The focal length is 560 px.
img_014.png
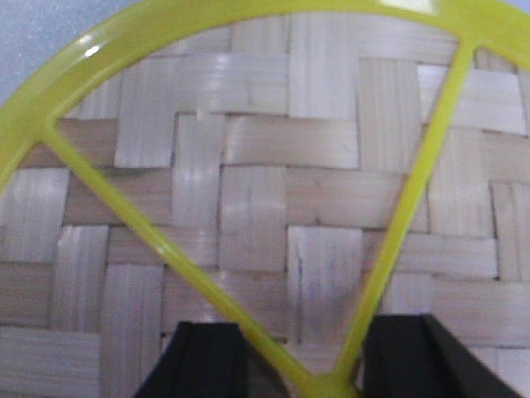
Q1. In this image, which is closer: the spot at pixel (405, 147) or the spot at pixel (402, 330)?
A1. The spot at pixel (402, 330).

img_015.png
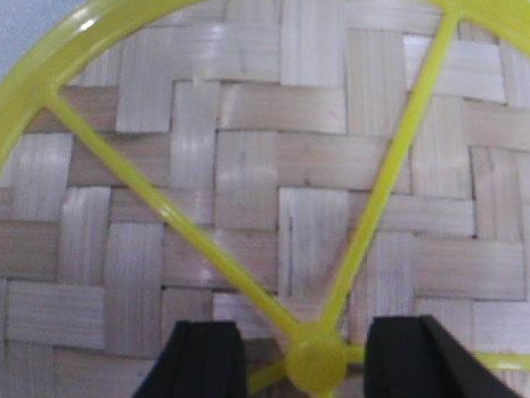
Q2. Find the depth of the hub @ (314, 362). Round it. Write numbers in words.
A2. Twelve centimetres.

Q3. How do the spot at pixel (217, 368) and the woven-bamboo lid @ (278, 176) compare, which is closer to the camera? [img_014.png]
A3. The spot at pixel (217, 368).

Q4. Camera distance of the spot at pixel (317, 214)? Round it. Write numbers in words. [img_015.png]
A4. Fourteen centimetres.

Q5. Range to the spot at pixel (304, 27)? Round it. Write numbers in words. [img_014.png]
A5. Fifteen centimetres.

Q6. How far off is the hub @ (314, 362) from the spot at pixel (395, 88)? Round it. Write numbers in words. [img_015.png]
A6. Seven centimetres.

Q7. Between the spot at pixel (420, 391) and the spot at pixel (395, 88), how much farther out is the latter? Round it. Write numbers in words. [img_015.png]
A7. Six centimetres.

